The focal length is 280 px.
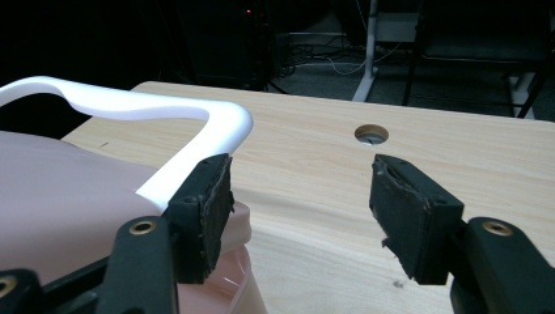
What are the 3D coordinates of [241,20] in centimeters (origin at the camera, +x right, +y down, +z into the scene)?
(-17.8, -70.1, 144.4)

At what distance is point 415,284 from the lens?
267 mm

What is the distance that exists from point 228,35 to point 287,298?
4.916 feet

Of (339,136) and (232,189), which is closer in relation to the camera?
(232,189)

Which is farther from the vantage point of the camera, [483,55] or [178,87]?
[483,55]

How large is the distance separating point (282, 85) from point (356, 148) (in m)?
1.477

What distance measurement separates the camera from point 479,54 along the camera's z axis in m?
0.995

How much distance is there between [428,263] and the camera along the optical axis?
7.3 centimetres

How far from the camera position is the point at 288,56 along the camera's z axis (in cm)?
210.7

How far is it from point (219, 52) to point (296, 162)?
1.377 metres

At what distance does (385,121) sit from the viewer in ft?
1.474

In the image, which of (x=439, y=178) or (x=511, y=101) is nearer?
(x=439, y=178)

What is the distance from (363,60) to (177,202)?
6.770 feet

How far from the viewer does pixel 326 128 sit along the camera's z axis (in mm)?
455

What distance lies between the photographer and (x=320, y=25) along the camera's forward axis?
2.130m

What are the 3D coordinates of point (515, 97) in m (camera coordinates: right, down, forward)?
(1.180, -0.297, 1.392)

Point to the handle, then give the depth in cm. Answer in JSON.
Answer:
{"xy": [131, 104], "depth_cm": 19.0}

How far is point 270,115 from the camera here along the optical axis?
0.502 m
